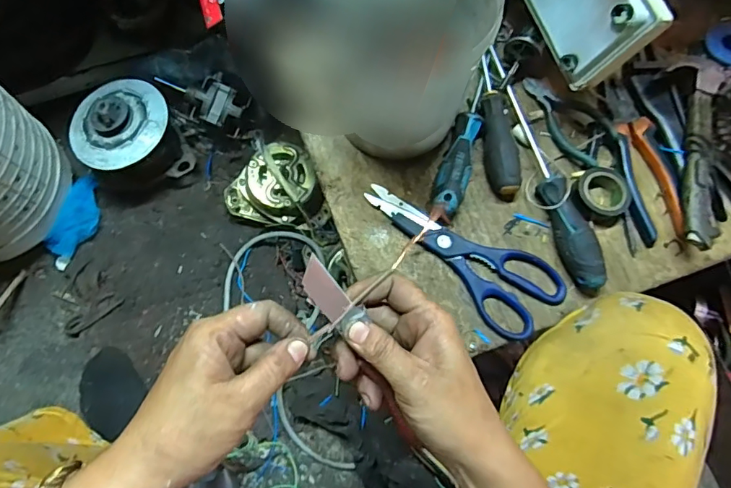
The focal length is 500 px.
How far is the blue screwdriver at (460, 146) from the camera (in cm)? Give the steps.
Opposite edges: (484, 65), (430, 218)
Physical span parallel to the image plane ~ 16.8 cm
Span in pixels = sqrt((484 - 430)**2 + (218 - 65)**2) = 162 px
Distance = focal length * physical span / span in pixels = 500 * 16.8 / 162 = 51.9 cm
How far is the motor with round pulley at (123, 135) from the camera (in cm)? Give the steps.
Opposite edges: (101, 85), (153, 189)
Physical span parallel to the image plane ~ 18.5 cm
Span in pixels = sqrt((153 - 101)**2 + (189 - 85)**2) = 116 px
Distance = focal length * physical span / span in pixels = 500 * 18.5 / 116 = 79.7 cm
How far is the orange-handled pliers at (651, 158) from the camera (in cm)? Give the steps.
Opposite edges: (614, 81), (681, 252)
Physical span parallel to the image plane ~ 18.8 cm
Span in pixels = sqrt((681 - 614)**2 + (252 - 81)**2) = 184 px
Distance = focal length * physical span / span in pixels = 500 * 18.8 / 184 = 51.1 cm
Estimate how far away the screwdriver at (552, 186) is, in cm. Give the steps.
Opposite edges: (492, 46), (598, 294)
Physical span parallel to the image plane ~ 27.3 cm
Span in pixels = sqrt((598 - 492)**2 + (294 - 46)**2) = 270 px
Distance = focal length * physical span / span in pixels = 500 * 27.3 / 270 = 50.6 cm
